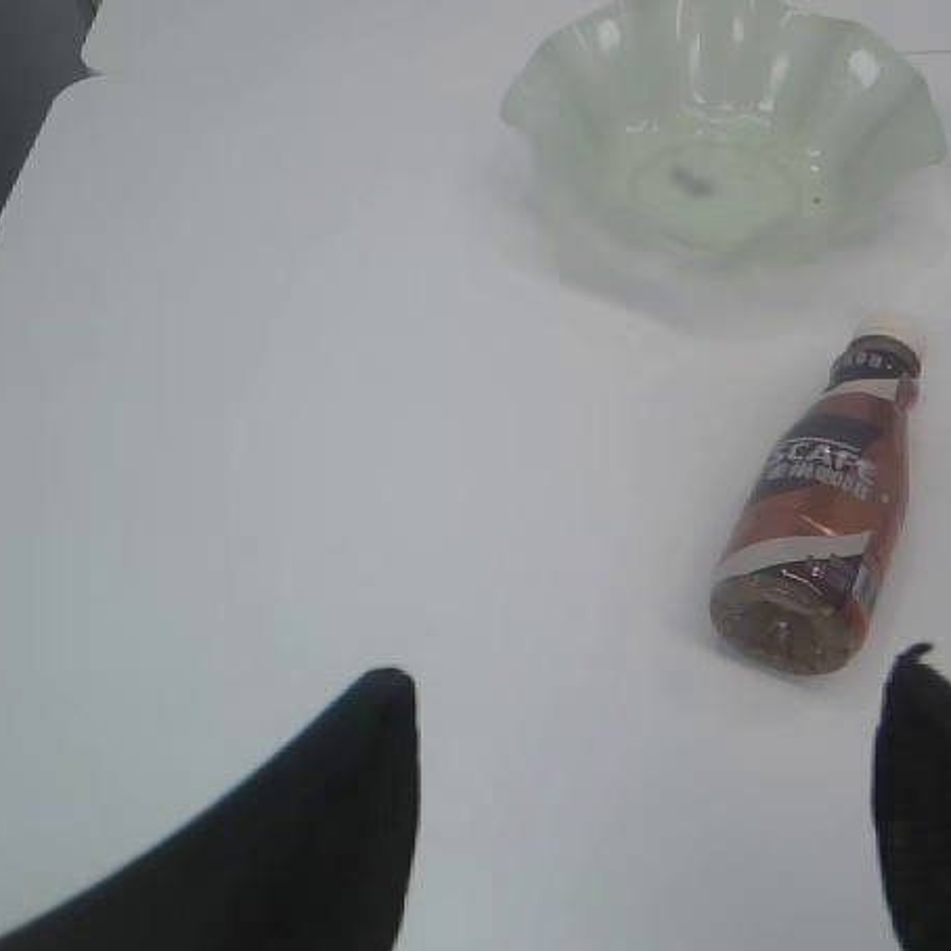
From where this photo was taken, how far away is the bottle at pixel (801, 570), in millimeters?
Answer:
About 351 mm from the camera.
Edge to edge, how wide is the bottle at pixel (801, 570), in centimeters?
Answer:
It measures about 5.5 cm.
